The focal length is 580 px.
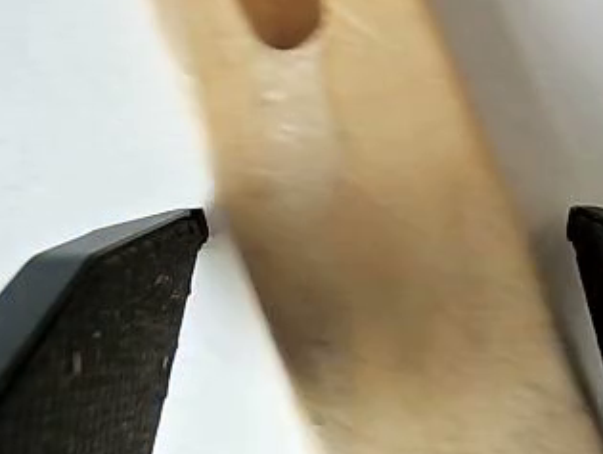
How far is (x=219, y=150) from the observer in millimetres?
95

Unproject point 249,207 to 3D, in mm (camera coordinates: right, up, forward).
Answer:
(-8, 3, 92)

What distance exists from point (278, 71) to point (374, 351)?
0.147 ft

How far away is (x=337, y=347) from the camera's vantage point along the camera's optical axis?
0.09 meters

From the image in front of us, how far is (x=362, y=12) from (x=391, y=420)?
0.198 ft

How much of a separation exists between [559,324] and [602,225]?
21mm

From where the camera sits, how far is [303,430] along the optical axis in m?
0.10

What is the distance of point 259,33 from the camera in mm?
90

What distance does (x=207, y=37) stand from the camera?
0.308 ft

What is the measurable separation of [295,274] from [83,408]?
3.3cm

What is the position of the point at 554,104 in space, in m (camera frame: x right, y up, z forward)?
(0.046, 0.022, 0.099)

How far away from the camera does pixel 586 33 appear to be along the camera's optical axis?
99 millimetres

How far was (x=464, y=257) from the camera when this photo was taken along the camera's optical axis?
8.1 cm

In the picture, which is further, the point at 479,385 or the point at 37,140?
the point at 37,140

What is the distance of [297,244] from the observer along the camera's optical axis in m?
0.09

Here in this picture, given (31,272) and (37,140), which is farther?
(37,140)

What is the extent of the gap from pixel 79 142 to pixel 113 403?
0.06 metres

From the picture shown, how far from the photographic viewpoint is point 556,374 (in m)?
0.08

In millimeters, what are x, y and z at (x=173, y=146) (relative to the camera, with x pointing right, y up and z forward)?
(-23, 15, 109)

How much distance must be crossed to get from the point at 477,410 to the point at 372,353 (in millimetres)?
16

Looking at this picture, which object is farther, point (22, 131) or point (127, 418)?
point (22, 131)
